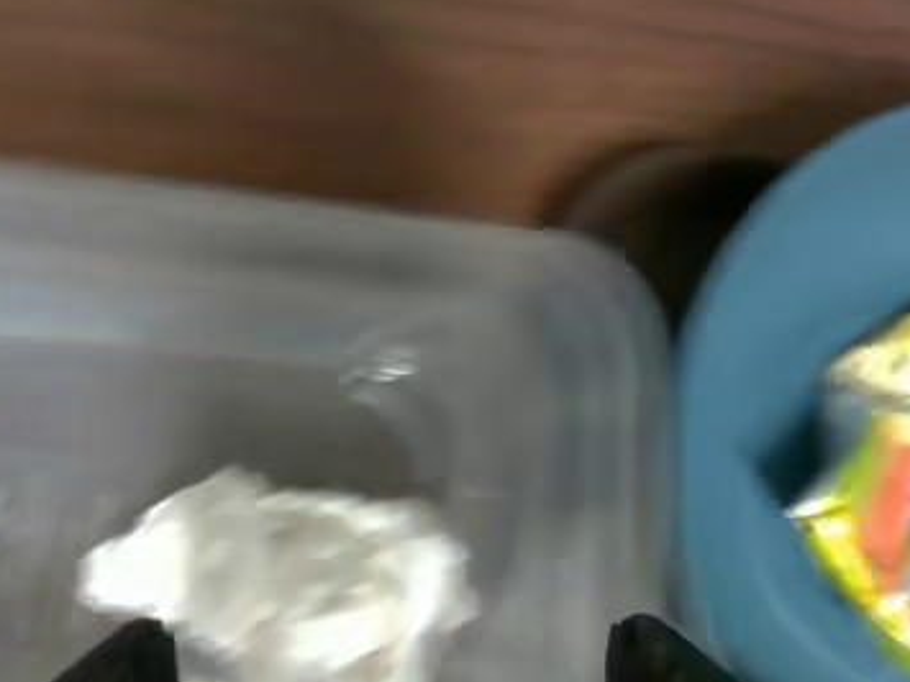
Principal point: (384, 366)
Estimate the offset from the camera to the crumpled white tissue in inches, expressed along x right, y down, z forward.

(-0.8, 1.9, 6.9)

